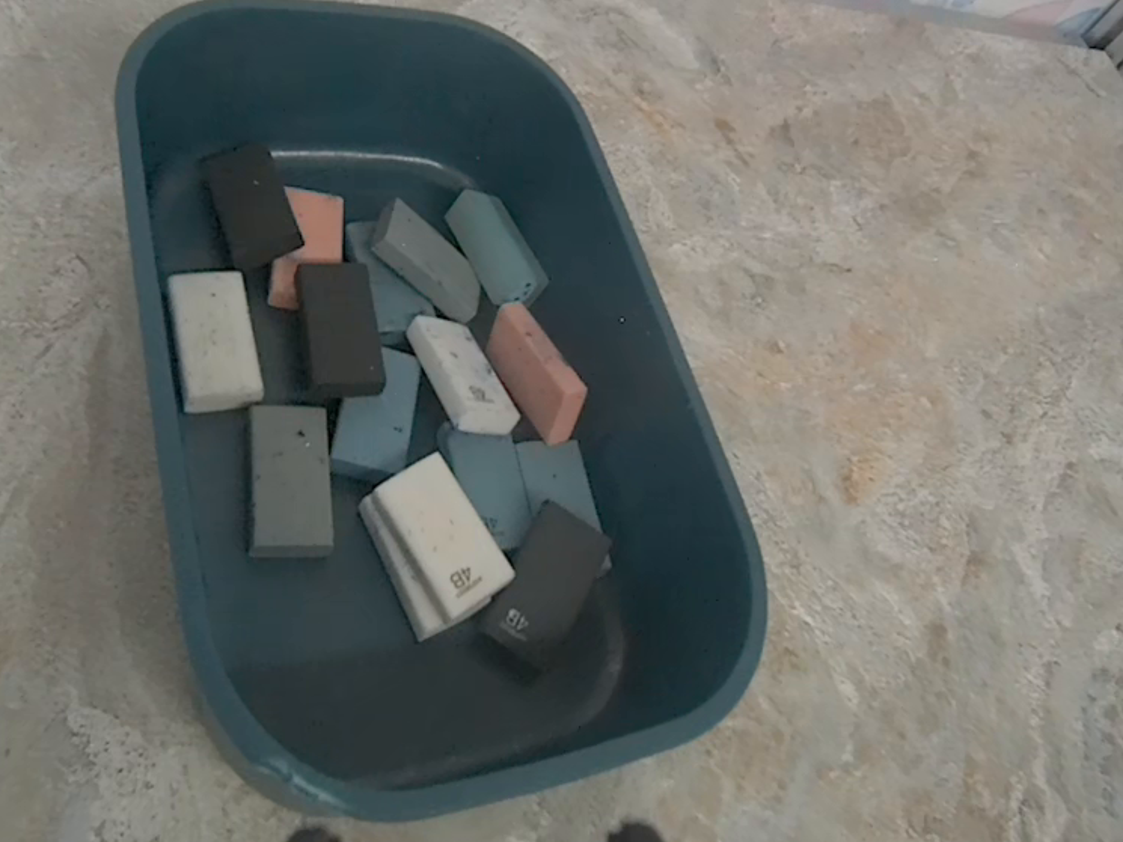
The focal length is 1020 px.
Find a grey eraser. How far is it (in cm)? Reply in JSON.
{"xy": [293, 521], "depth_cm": 30.6}
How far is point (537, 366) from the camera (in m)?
0.349
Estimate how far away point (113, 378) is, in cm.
32.4
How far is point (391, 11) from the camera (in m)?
0.364
